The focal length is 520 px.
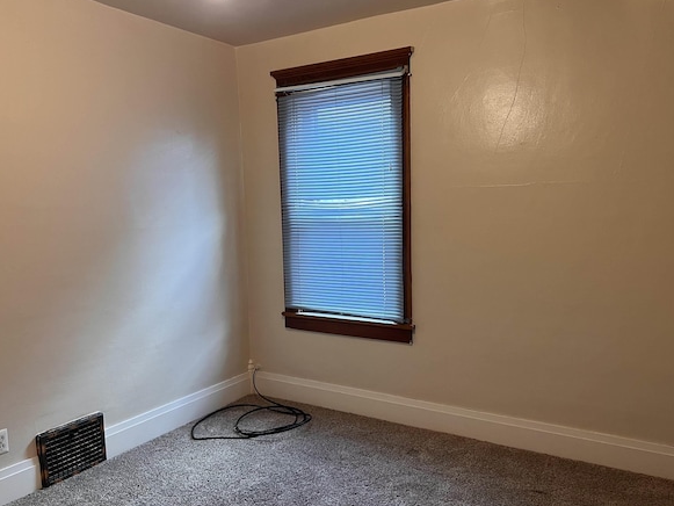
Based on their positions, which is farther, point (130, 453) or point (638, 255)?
point (130, 453)

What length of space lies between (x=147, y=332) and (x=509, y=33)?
2.55m

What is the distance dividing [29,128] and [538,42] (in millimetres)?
2471

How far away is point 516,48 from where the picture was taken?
2645mm

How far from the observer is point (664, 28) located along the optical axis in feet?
7.60

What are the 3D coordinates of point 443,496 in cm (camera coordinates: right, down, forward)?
(48, 110, 234)

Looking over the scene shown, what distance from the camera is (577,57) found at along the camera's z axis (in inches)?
98.8

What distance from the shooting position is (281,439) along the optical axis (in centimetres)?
300

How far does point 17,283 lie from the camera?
96.5 inches

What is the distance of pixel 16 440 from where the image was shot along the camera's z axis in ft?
8.08

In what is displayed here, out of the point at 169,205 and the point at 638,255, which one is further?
the point at 169,205

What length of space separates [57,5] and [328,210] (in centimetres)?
175

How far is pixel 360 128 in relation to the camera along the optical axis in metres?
3.14

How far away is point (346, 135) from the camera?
3.19 metres

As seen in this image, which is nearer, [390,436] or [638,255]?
[638,255]

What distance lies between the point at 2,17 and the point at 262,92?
1.50m

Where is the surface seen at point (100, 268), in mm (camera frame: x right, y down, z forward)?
(-1244, 83, 2790)

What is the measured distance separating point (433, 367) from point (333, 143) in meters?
1.48

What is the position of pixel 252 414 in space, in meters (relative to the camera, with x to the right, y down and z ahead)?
(-0.55, 1.05, 3.38)

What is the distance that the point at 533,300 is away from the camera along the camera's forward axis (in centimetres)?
270

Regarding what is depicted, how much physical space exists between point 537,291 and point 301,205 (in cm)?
156
